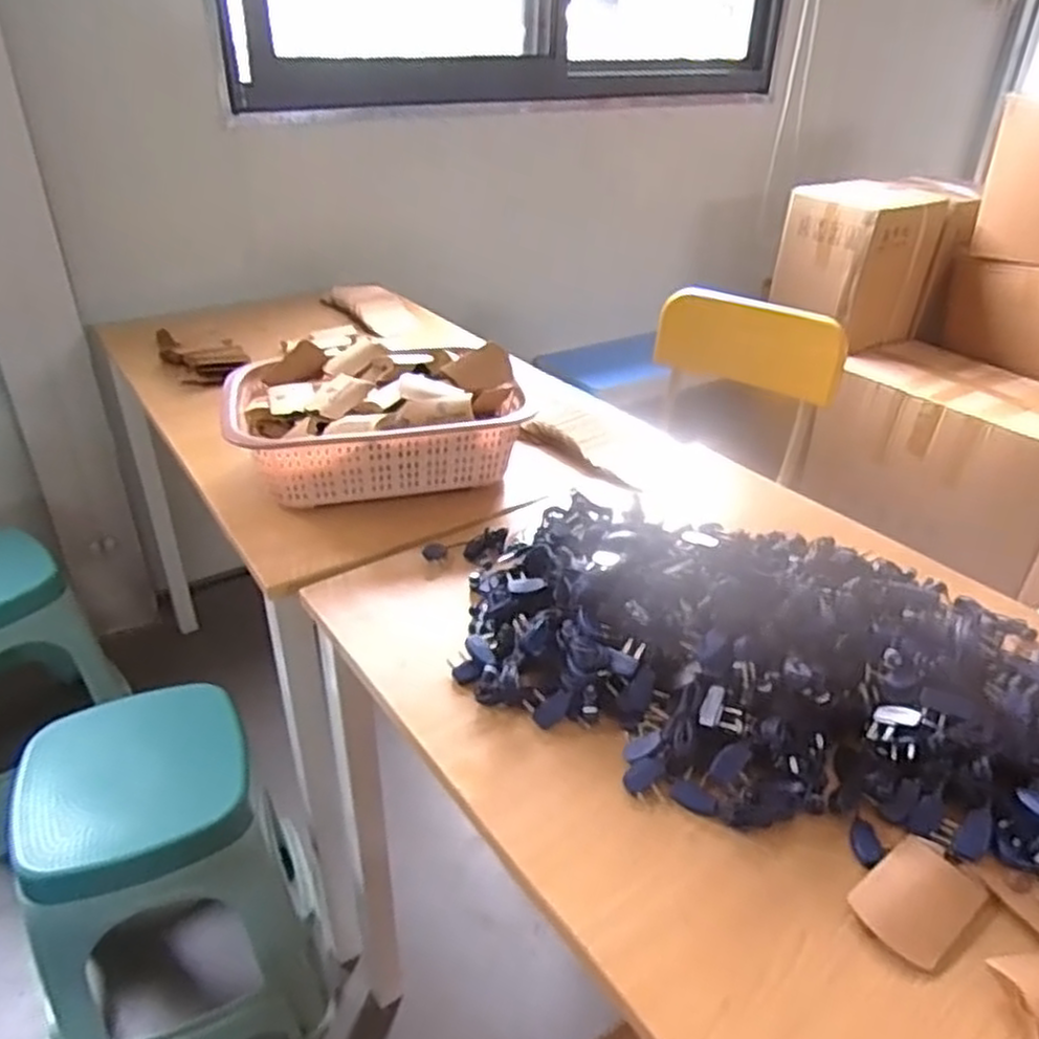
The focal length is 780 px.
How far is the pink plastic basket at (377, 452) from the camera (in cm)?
104.0
